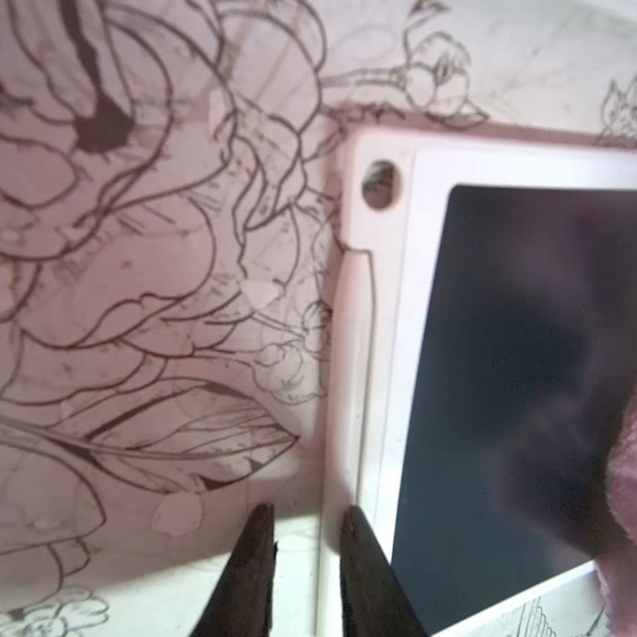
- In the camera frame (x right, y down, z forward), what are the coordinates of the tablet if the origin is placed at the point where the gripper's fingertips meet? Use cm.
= (5.0, -6.1, -0.9)
